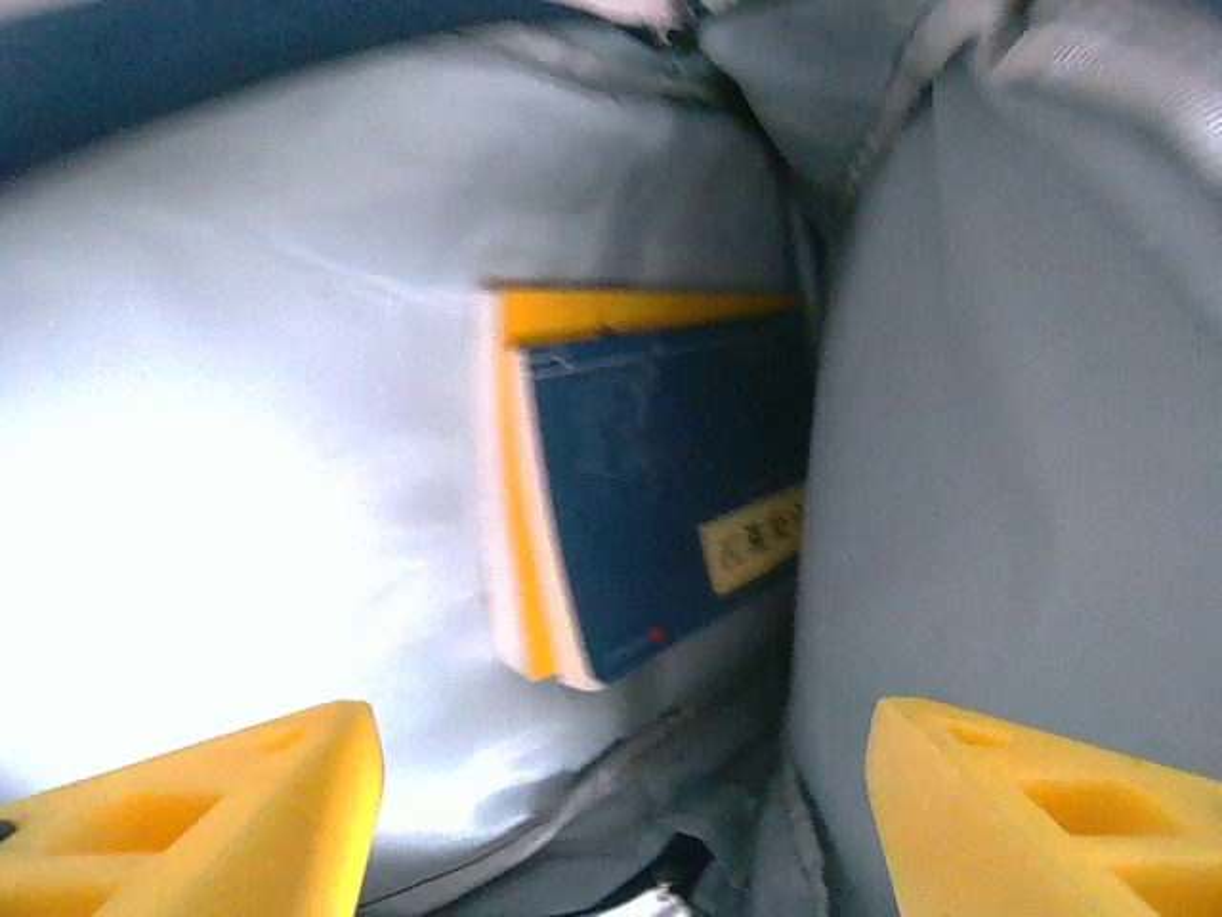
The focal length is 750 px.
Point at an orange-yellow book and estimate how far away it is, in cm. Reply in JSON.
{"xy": [527, 574], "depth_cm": 25.9}
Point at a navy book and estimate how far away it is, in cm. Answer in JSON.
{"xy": [659, 488], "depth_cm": 28.6}
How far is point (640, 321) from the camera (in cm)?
29.4
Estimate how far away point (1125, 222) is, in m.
0.194
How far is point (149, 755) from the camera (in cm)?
21.5
